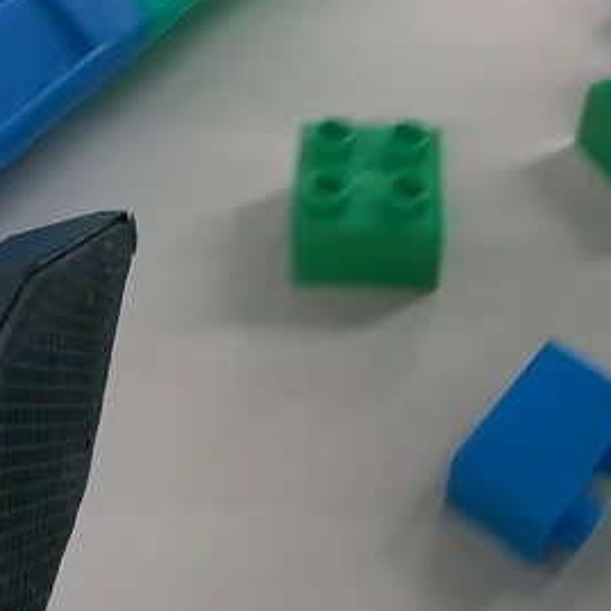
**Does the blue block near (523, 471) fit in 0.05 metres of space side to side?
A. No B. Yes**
B

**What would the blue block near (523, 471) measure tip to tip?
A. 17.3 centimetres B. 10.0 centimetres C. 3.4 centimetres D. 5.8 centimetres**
C

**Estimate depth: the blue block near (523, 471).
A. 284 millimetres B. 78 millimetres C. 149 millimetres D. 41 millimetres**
C

